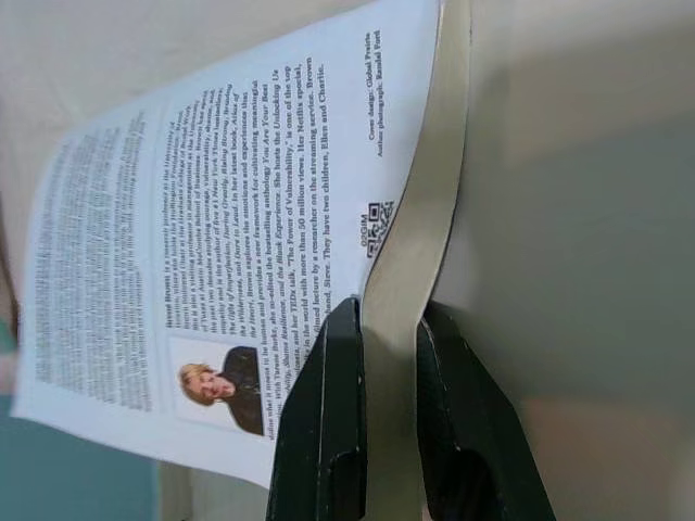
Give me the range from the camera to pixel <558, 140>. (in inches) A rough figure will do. 4 inches
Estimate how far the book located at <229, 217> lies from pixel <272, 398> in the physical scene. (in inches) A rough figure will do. 2 inches
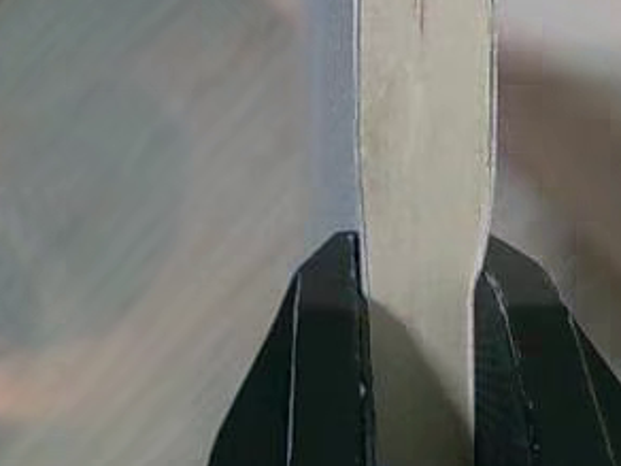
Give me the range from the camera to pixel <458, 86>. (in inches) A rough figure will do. 4 inches
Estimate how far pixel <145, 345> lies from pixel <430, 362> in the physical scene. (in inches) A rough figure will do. 36 inches
